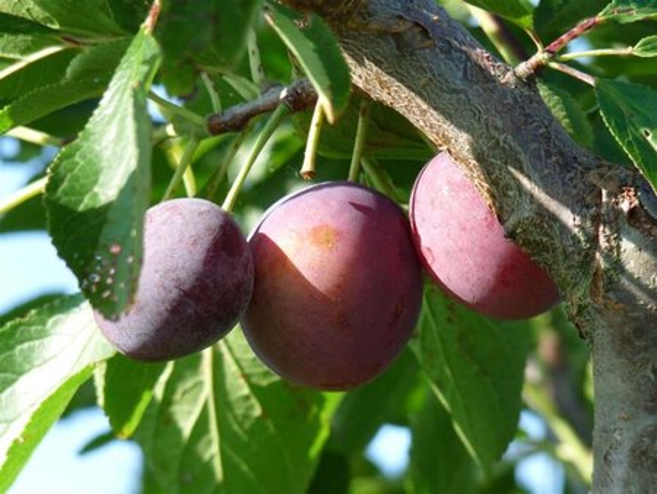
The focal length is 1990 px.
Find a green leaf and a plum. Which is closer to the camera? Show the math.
Green leaf: pixel (107, 187), depth ≈ 40.4 cm
Plum: pixel (332, 285), depth ≈ 46.8 cm
Depths: 40.4 < 46.8
Closer to the camera: green leaf
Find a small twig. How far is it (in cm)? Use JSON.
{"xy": [262, 105], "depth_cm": 49.8}
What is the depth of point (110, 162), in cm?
40.6
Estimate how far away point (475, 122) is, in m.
0.436
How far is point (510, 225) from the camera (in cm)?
44.1
